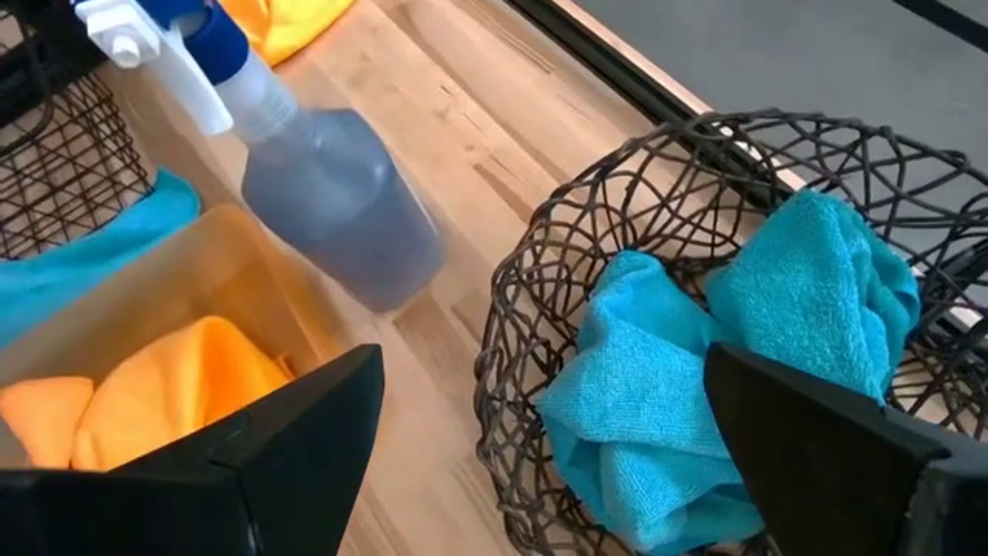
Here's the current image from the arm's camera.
Q1. Would a gripper entering from the right border of the photo reach the blue towel at (814,294) sooner than one entering from the left border?
A1. yes

Q2. Someone facing the camera is told to glance toward the blue towel at (814,294). With 12 o'clock straight ahead, should they glance nearer 3 o'clock or 9 o'clock?
A2. 9 o'clock

